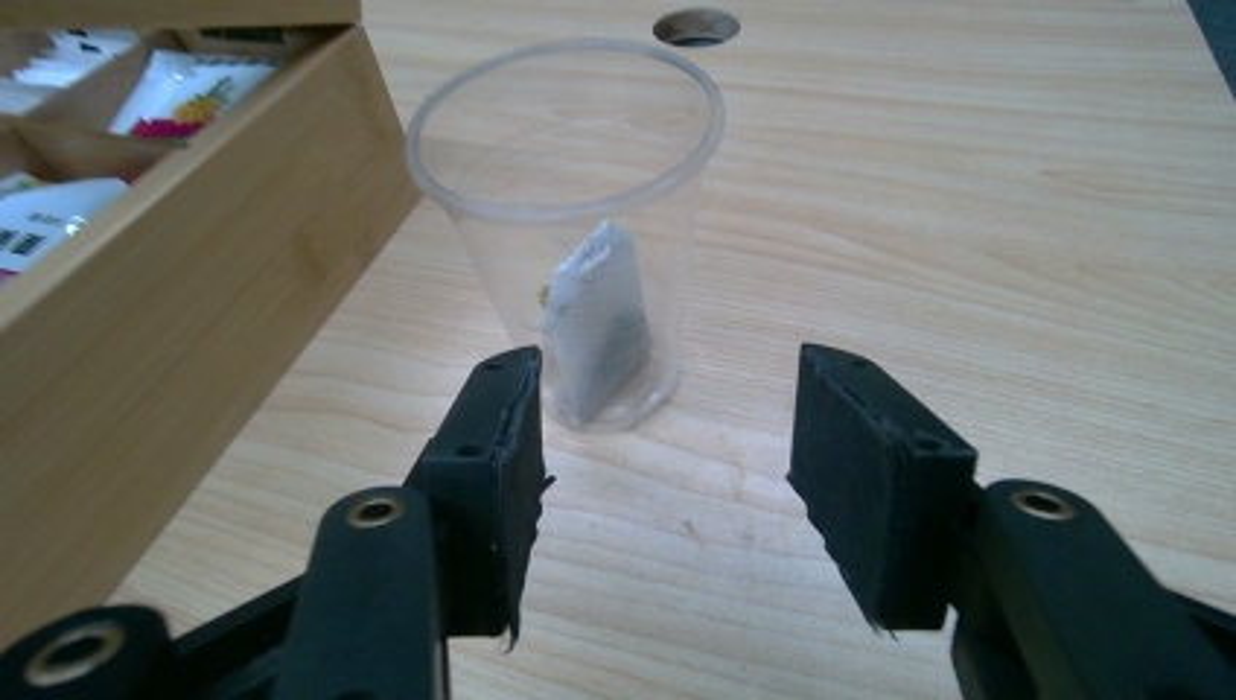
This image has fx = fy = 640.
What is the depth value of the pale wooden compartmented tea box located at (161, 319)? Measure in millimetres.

Depth: 175 millimetres.

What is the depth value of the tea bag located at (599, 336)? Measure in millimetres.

Depth: 159 millimetres.

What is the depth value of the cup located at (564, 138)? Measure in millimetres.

Depth: 171 millimetres.

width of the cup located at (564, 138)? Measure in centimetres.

Around 6.0 centimetres, I'd say.

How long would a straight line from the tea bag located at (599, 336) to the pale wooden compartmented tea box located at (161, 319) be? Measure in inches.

Roughly 4.9 inches in a straight line.

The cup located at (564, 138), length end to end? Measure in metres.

It's about 0.084 metres long.

